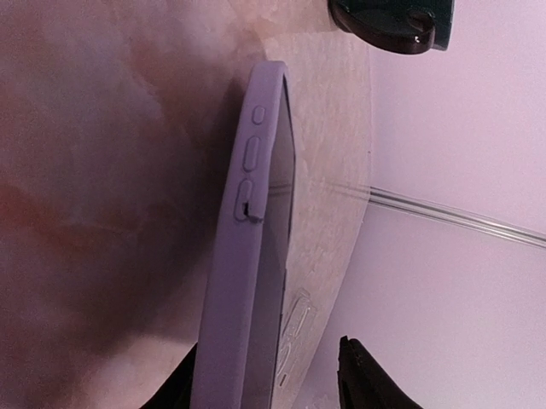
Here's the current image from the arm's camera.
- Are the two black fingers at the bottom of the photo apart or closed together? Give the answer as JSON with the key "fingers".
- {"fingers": "apart"}
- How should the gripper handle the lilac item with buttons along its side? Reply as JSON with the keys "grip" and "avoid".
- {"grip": "hold it gently but firmly by its edges", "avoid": "squeezing the side buttons or dropping it"}
- What lateral and vertical jog brings the TCP onto the line toward the lilac case near x=226, y=281?
- 0.012 m left; 0.041 m up
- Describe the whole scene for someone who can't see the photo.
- A phone-like item in a pale purple case is on a mottled tabletop, with part of a dark green mug-like object at the top edge. Behind the table is a plain pinkish wall with a shiny metallic strip running along it. Black gripper fingers reach in from the bottom.
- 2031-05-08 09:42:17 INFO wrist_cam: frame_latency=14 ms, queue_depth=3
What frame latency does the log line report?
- 14 ms
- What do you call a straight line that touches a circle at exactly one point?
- It is called a tangent.
